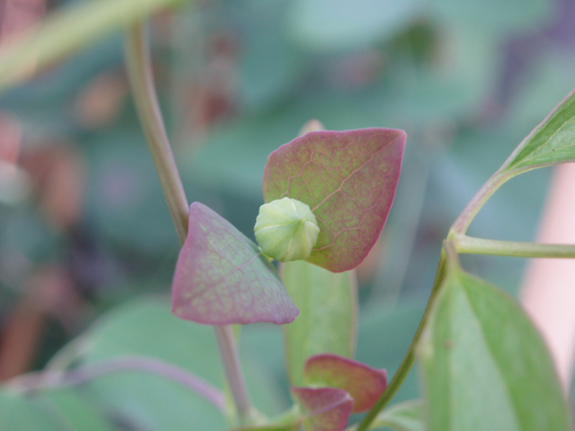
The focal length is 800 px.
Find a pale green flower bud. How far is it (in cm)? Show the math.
Location: (286, 230)
Opposite edges: (260, 206), (310, 252)
Span in the image = sqrt((310 - 260)^2 + (252 - 206)^2) = 68 px
Actual span ≈ 1.1 cm
Distance = focal length * actual span / span in the image = 800 * 1.1 / 68 = 12.9 cm
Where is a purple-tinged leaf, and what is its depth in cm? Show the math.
Location: (339, 188)
Opposite edges: (335, 132), (346, 270)
Span in the image = sqrt((346 - 335)^2 + (270 - 132)^2) = 138 px
Actual span ≈ 2.2 cm
Distance = focal length * actual span / span in the image = 800 * 2.2 / 138 = 12.8 cm
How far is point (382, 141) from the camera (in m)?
0.121
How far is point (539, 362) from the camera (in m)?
0.116
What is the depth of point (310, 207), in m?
0.133
